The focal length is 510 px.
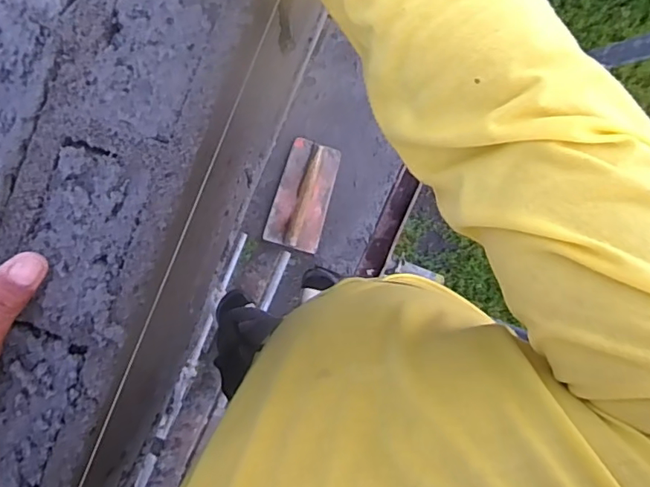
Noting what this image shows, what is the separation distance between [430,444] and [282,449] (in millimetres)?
86

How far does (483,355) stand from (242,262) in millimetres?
1165

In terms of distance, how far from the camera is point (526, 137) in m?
0.240

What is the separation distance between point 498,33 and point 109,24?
0.225m

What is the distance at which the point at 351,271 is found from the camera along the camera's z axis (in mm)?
1443

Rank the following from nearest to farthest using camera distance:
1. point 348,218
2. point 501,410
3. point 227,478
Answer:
point 501,410, point 227,478, point 348,218

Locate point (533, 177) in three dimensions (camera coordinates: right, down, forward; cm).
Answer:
(9.8, -3.2, 24.2)

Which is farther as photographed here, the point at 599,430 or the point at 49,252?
the point at 49,252

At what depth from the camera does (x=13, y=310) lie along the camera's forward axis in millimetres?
286

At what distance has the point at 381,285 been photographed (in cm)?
49.8

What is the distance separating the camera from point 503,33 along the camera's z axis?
0.788 feet

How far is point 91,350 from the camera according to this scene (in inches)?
12.06

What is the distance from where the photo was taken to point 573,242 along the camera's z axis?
0.221m

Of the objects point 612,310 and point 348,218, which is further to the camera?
point 348,218

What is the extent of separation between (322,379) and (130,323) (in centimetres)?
12.9

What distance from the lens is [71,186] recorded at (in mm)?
305

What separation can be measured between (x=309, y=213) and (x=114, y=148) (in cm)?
108.9

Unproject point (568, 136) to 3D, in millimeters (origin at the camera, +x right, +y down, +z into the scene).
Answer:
(110, -49, 232)

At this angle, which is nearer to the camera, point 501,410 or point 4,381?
point 501,410

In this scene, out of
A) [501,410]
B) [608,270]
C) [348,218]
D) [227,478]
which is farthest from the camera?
[348,218]

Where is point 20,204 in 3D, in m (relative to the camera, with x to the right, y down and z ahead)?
(-0.183, -0.024, 0.302)

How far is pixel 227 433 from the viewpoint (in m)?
0.327

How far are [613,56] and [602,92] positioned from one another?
0.962 m
